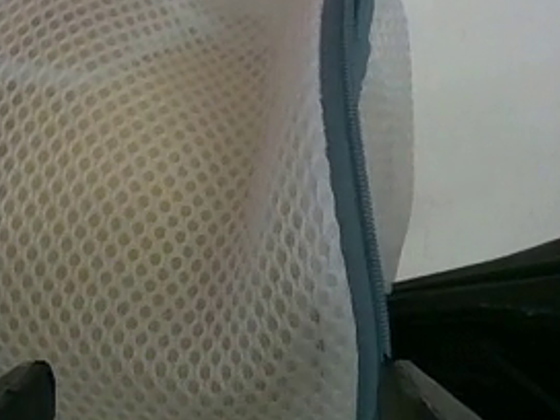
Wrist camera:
<question>Give me the depth of the point at (52, 248). I need it in cm. Answer in JSON.</question>
<answer>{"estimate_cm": 18}</answer>
<question>Estimate the distance from the camera to the point at (330, 1). I need it in cm. Answer in JSON.</question>
<answer>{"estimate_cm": 19}</answer>
<question>please estimate depth for the point at (231, 369)
I need it in cm. Answer in JSON.</question>
<answer>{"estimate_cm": 18}</answer>
<question>I'd like the distance from the camera to the point at (556, 223). I need it in cm. Answer in JSON.</question>
<answer>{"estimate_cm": 52}</answer>
<question>What is the depth value of the point at (93, 316) in cm? Answer in JSON.</question>
<answer>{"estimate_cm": 18}</answer>
